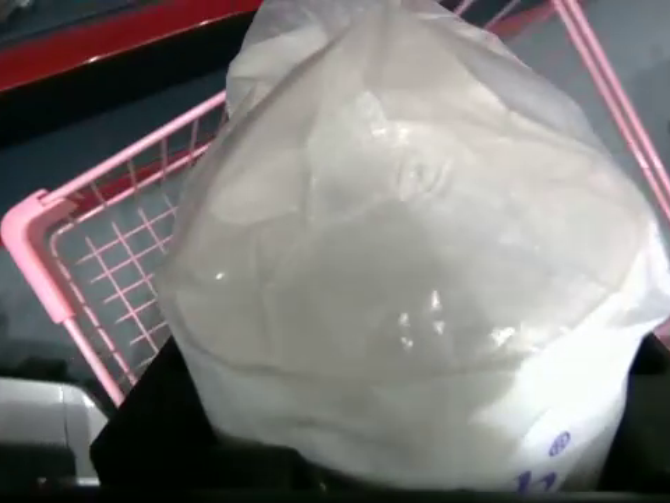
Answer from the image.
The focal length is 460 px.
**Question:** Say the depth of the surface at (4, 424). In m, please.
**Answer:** around 0.726 metres

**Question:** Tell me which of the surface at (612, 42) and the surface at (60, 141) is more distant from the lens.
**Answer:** the surface at (612, 42)

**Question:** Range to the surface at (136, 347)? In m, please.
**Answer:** around 0.944 metres

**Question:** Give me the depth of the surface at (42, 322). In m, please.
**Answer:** around 0.996 metres

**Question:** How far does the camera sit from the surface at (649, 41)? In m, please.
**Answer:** around 1.313 metres

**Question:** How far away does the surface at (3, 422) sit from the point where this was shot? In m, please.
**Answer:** around 0.726 metres

